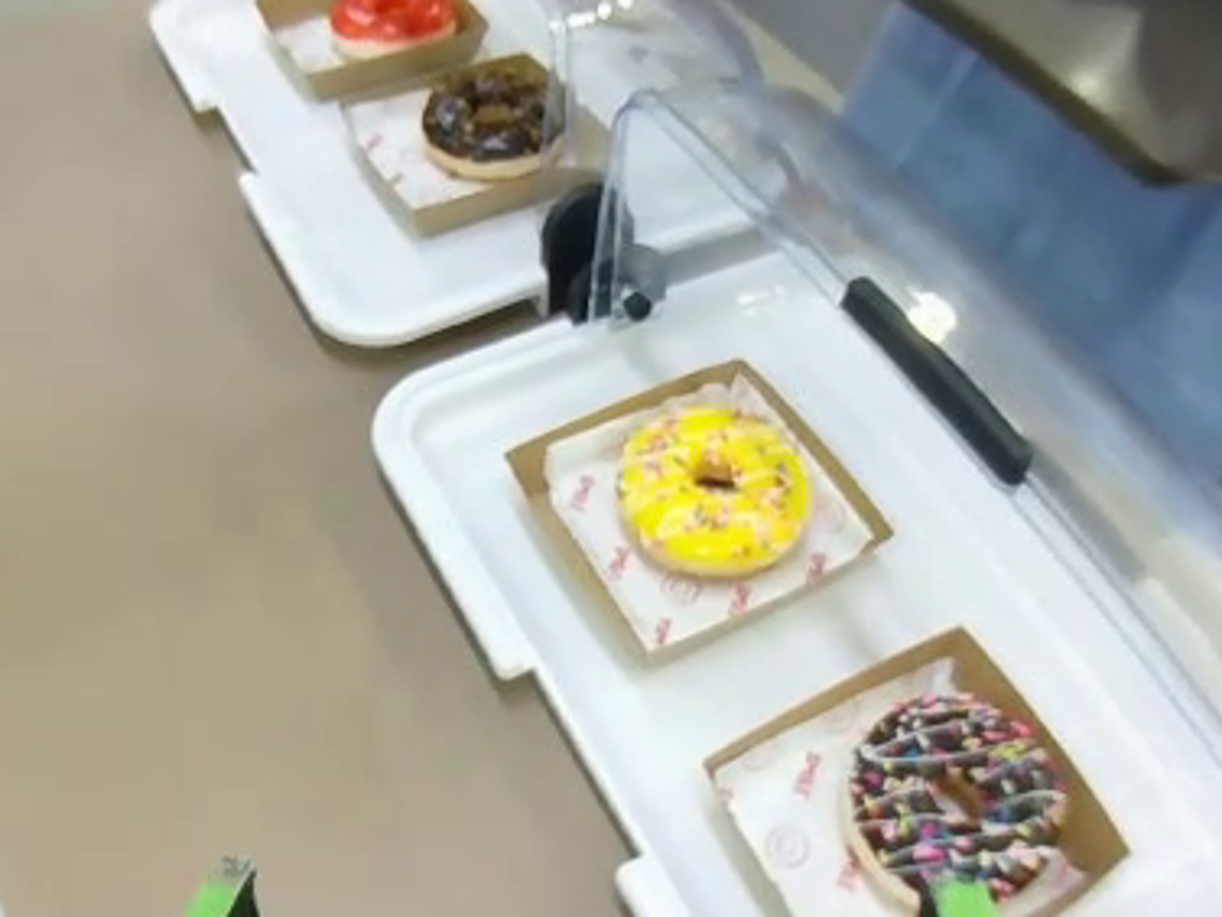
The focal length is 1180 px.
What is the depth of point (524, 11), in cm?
83.4
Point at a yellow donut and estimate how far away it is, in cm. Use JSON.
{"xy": [710, 476], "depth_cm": 55.3}
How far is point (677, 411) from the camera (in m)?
0.579
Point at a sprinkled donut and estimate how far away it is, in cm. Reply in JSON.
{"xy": [957, 791], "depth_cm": 45.1}
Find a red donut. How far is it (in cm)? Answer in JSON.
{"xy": [385, 17], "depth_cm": 78.6}
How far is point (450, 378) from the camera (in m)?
0.595
